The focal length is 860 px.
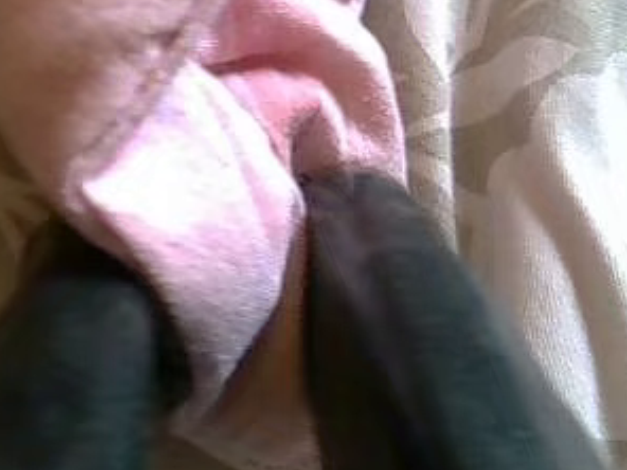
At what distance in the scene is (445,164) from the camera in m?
0.108

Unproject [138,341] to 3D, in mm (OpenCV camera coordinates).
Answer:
(-15, 9, 72)

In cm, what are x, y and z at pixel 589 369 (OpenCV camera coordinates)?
(3.3, 1.6, 11.1)

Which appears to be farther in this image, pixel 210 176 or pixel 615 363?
pixel 615 363

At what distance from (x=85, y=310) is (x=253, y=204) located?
1.9 centimetres

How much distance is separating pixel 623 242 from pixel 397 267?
0.051 metres

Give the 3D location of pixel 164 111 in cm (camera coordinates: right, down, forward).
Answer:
(-1.3, -1.1, 7.4)

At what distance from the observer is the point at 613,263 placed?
4.58 inches

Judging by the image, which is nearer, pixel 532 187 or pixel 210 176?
pixel 210 176

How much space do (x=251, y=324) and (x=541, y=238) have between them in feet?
0.152

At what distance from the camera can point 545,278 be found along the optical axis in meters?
0.111

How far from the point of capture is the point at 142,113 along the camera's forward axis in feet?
0.240

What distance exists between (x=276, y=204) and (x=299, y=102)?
16 mm

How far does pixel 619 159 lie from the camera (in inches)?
4.76

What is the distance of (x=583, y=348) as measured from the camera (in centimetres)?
11.1

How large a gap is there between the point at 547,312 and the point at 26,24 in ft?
0.234

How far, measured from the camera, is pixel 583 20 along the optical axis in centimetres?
12.4

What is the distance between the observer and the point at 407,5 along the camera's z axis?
0.111 meters

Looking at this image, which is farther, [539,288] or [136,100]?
[539,288]

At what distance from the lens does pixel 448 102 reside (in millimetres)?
111

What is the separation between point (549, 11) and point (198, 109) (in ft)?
0.213
